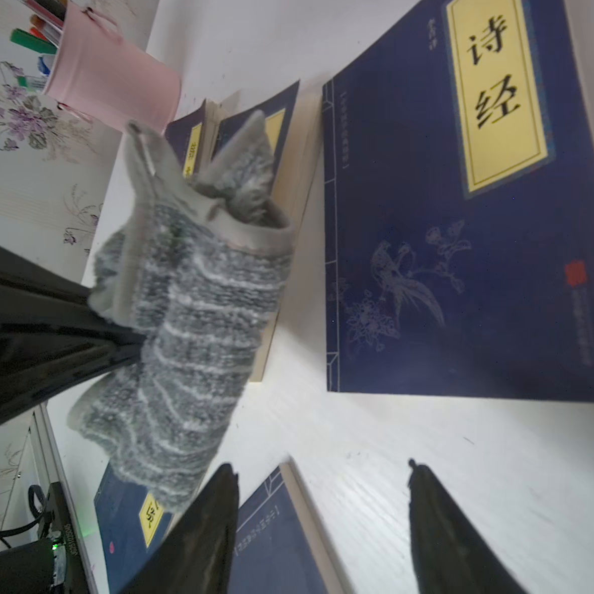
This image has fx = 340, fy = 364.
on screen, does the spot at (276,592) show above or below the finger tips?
below

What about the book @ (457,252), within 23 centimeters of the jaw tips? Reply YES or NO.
YES

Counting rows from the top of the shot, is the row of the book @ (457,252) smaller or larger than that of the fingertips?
smaller

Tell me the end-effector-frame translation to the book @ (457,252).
right 6.1 centimeters; up 3.8 centimeters; forward 7.2 centimeters

